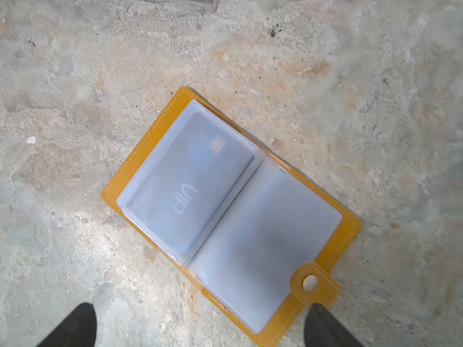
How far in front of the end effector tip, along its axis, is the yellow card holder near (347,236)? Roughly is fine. Roughly 0.08 m ahead of the tips.
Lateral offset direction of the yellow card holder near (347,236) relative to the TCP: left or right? Right.
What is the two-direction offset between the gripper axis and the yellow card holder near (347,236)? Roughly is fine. Move the gripper 0.11 m to the right and 0.03 m down.
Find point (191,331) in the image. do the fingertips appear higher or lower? In the image, the fingertips appear higher than point (191,331).
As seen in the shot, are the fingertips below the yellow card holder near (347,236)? Yes.
